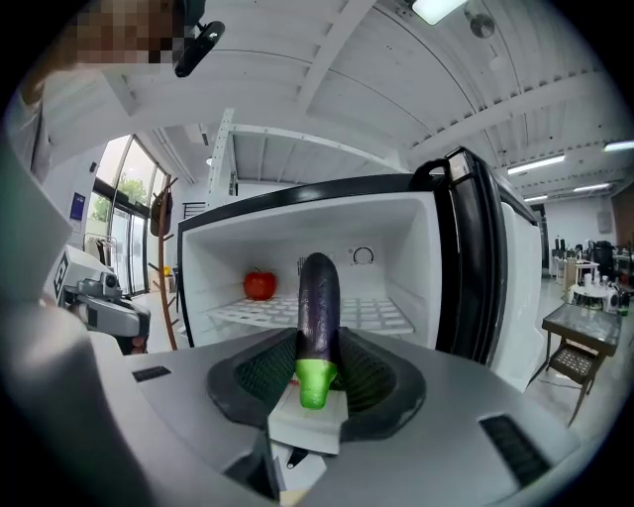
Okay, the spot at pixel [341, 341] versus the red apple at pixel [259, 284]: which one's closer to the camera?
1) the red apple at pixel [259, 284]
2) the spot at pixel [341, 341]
2) the spot at pixel [341, 341]

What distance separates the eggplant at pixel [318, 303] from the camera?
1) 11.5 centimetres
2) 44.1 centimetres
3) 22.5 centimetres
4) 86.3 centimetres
1) 11.5 centimetres

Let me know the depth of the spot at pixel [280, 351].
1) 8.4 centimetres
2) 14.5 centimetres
1) 8.4 centimetres

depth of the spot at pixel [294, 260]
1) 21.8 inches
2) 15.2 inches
2) 15.2 inches

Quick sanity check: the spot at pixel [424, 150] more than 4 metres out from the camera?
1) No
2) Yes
1) No

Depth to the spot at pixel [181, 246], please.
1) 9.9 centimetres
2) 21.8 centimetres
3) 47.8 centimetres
2) 21.8 centimetres

